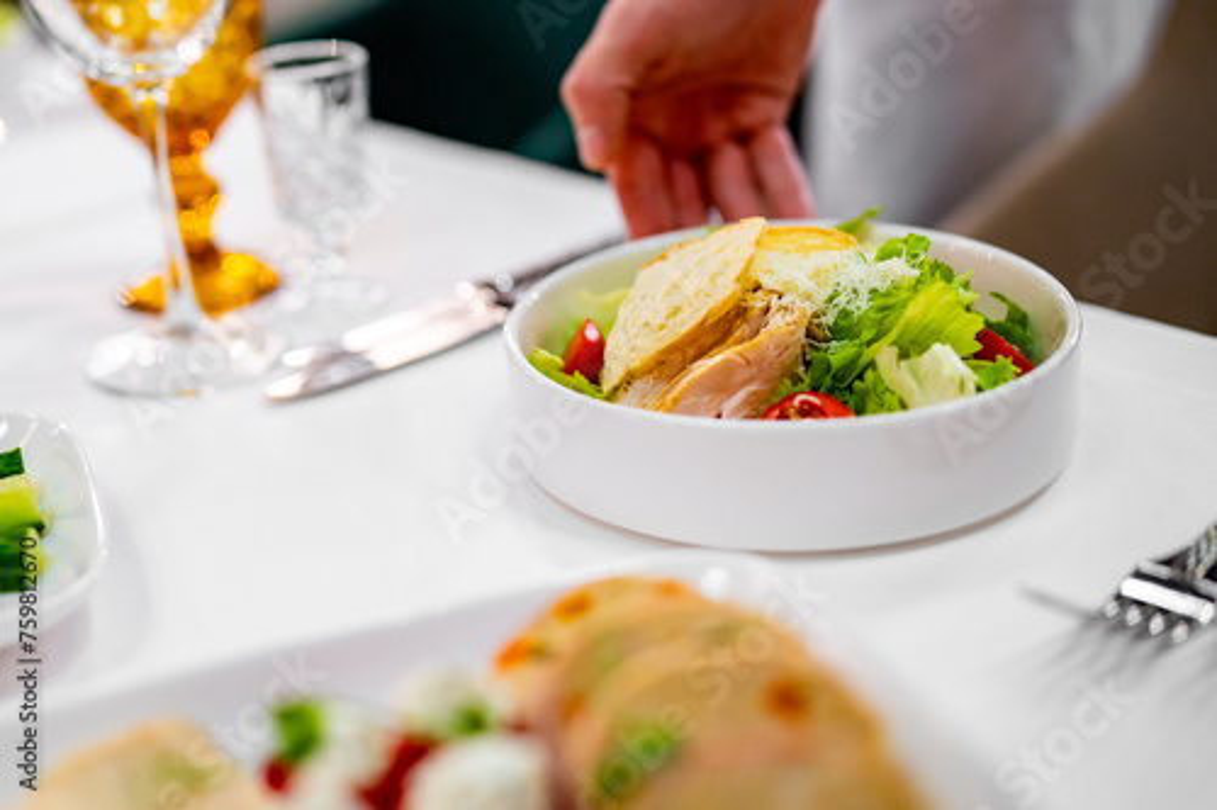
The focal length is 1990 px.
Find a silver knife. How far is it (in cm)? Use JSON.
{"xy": [412, 332], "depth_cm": 80.7}
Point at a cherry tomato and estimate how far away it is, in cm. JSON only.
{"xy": [809, 407], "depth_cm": 63.6}
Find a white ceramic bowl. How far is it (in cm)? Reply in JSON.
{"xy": [802, 453], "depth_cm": 60.7}
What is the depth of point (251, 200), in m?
1.060
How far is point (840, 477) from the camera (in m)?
0.610
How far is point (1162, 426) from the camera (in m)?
0.682
